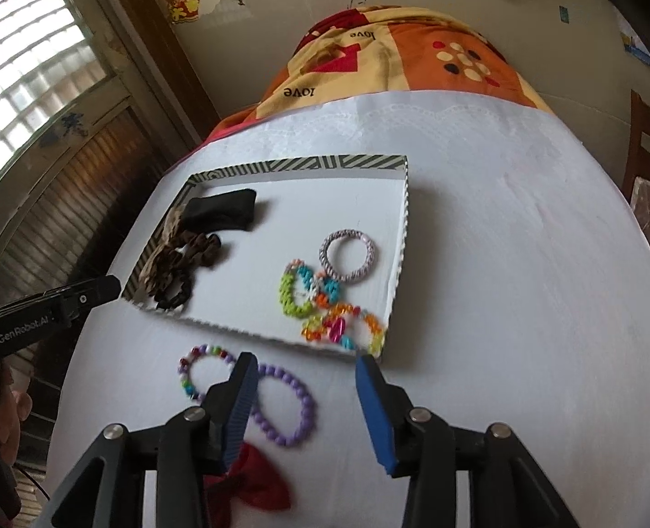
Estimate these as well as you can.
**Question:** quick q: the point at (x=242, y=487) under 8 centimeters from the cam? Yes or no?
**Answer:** no

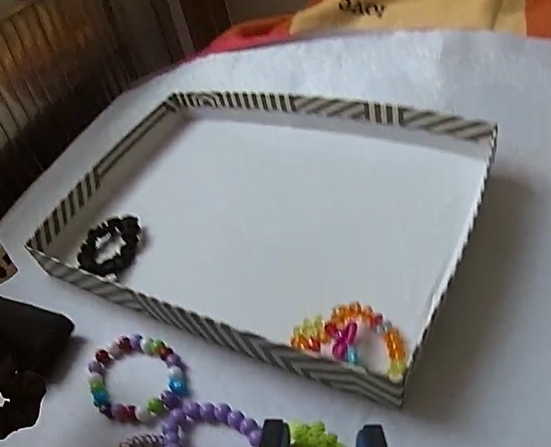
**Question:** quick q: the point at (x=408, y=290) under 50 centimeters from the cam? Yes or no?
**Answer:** yes

